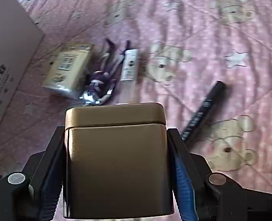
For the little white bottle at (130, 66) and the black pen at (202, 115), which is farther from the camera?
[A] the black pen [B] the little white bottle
[B]
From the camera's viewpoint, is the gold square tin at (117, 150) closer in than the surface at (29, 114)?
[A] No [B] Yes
[B]
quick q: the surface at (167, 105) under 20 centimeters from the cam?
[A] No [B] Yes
[A]
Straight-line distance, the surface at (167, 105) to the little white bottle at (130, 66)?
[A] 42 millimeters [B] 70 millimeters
[B]
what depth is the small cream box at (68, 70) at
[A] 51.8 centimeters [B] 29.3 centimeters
[B]
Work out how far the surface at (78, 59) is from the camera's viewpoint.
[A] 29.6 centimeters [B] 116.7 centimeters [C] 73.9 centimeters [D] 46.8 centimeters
[A]
